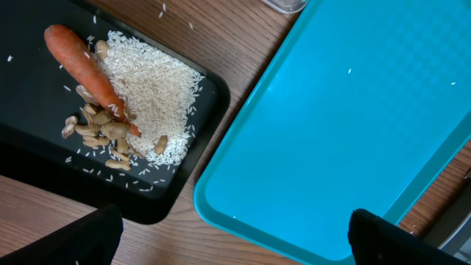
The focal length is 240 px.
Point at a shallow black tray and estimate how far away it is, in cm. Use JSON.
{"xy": [38, 104], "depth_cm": 25.1}
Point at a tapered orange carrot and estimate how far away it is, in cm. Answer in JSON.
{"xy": [69, 51], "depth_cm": 21.8}
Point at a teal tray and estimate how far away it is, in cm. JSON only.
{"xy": [349, 132], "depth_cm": 31.5}
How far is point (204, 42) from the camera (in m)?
0.26
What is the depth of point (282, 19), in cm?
26.5
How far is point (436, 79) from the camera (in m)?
0.31
